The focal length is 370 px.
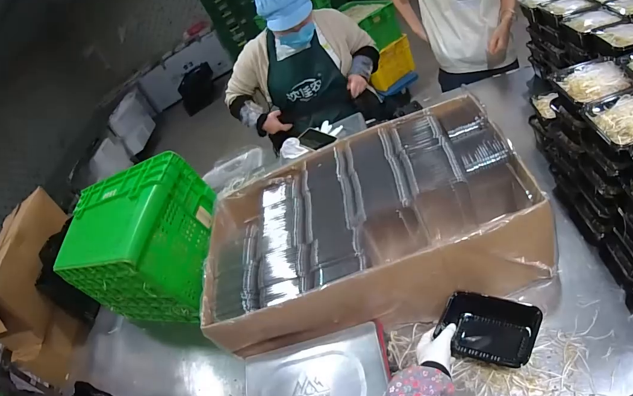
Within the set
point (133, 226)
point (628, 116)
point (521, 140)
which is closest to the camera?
point (628, 116)

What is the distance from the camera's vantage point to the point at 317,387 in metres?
0.623

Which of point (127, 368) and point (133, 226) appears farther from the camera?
point (127, 368)

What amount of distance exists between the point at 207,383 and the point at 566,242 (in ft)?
3.127

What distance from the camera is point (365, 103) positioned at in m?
1.351

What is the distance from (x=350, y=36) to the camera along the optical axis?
131.2cm

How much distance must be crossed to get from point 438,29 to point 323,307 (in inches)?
41.90

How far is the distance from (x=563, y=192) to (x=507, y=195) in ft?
0.490

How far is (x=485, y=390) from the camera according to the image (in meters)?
0.556

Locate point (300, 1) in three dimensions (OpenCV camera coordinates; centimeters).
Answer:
(-7.4, -62.7, 107.8)

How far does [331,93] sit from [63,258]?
1.056 m

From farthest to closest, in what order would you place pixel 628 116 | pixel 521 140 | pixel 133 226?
pixel 521 140, pixel 133 226, pixel 628 116

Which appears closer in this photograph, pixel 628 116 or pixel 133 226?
pixel 628 116

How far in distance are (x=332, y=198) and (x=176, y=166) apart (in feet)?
1.352

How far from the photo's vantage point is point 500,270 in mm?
625

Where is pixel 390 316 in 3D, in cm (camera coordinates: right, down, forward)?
(14.5, 24.1, 71.5)

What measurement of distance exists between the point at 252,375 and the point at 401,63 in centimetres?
273.5

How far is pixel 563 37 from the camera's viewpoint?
796 mm

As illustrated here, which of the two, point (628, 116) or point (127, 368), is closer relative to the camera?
point (628, 116)

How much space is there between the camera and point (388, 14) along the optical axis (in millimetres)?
2421

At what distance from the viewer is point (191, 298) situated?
920 millimetres

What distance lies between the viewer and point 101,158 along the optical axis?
365.4cm

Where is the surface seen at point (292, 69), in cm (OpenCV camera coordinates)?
(-9.8, -45.2, 126.5)
